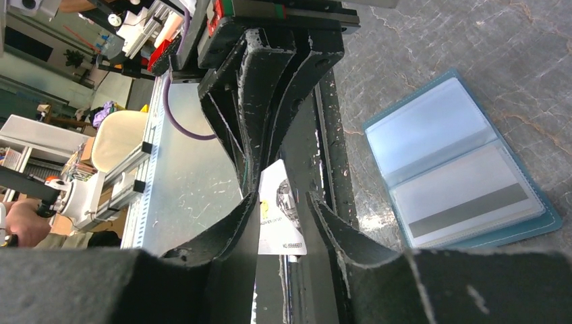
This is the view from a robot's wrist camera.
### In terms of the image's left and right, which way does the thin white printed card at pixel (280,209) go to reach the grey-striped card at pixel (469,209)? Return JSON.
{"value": "right"}

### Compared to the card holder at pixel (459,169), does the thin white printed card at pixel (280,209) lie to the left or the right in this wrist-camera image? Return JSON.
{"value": "left"}

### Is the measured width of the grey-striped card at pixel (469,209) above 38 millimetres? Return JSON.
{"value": true}

